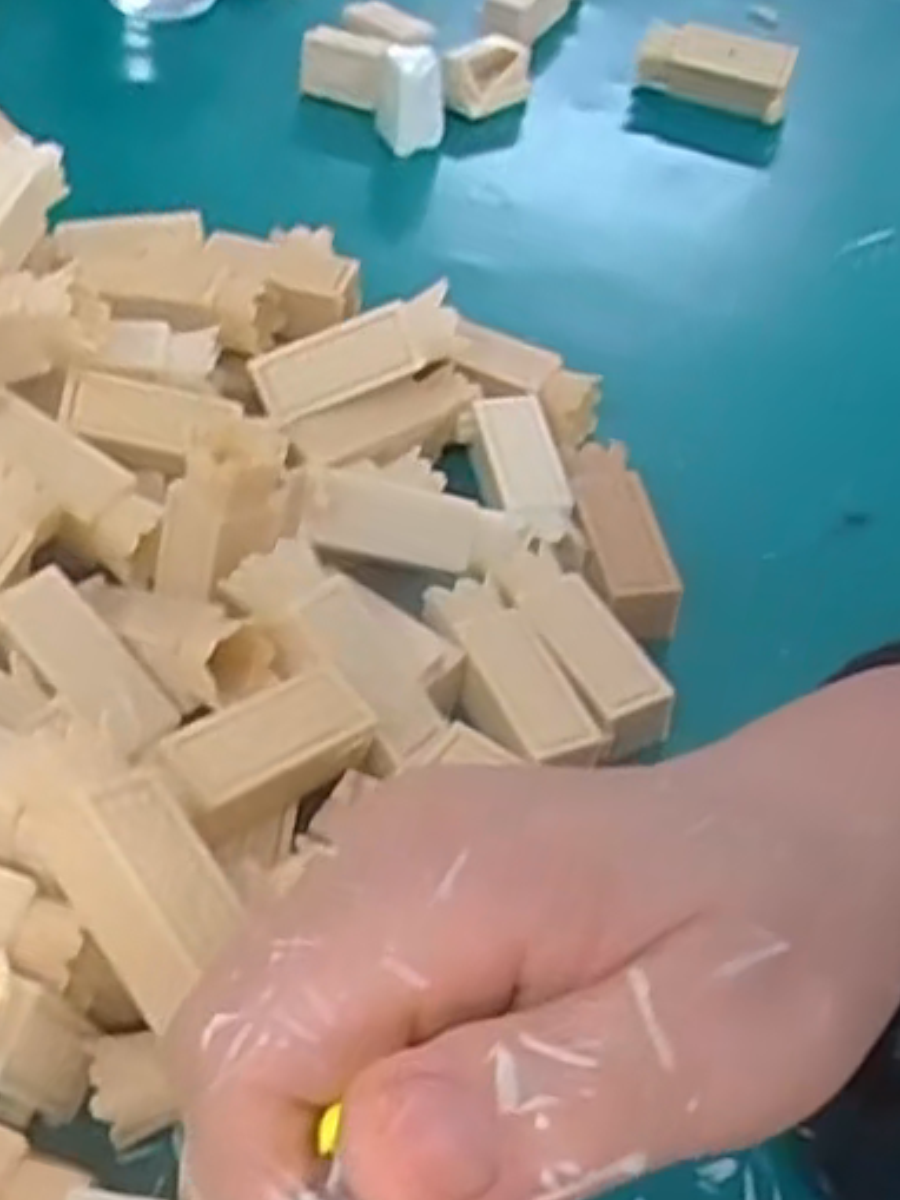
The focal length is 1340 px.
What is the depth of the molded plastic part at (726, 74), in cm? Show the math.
Edge pixels: (638, 49), (789, 88)
Actual span: about 6.1 cm
Span in the image = sqrt((789 - 638)^2 + (88 - 49)^2) = 156 px
Depth = focal length * actual span / span in the image = 1340 * 6.1 / 156 = 52.4 cm
